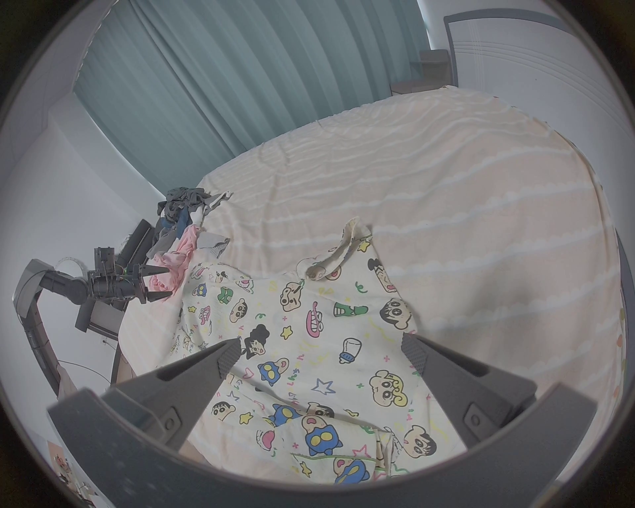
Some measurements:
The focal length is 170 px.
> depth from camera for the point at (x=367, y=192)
35.0 cm
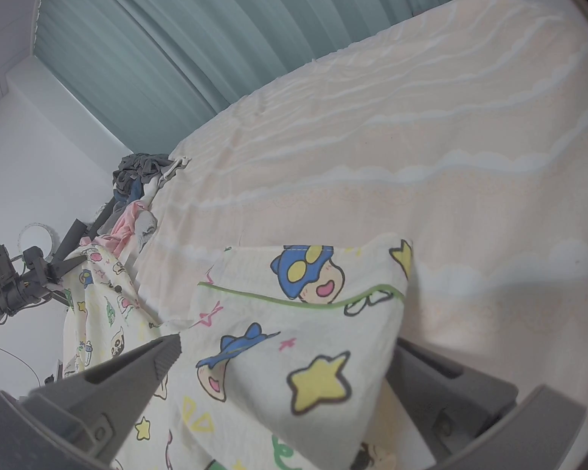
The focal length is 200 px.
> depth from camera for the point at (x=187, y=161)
55.2 cm
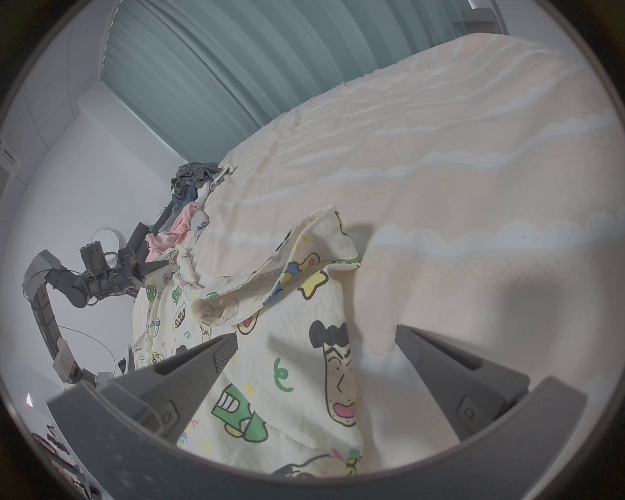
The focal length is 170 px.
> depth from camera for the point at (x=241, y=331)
11.3 cm
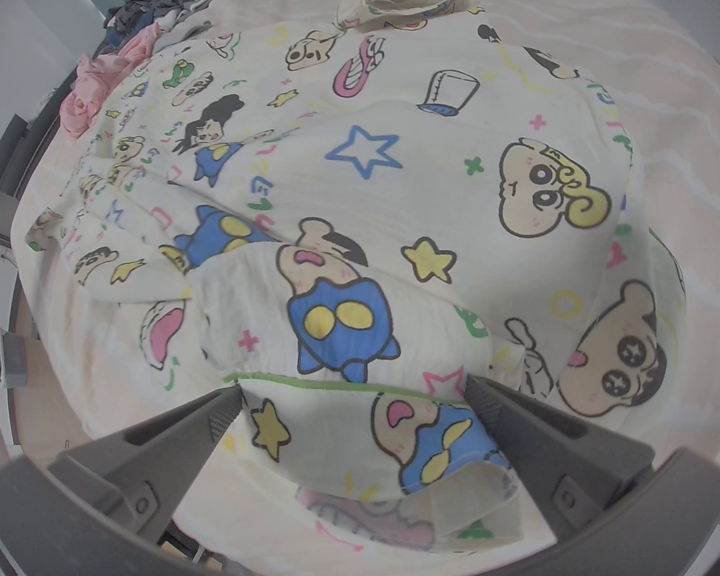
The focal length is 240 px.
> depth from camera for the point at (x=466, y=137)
7.5 cm
